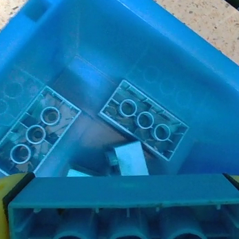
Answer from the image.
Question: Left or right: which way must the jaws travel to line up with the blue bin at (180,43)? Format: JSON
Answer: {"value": "right"}

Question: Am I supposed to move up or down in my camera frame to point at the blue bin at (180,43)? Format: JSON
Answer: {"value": "up"}

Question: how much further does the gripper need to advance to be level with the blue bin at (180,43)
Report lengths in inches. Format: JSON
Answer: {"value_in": 2.1}

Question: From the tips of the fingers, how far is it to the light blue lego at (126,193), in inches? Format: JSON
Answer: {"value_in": 0.8}

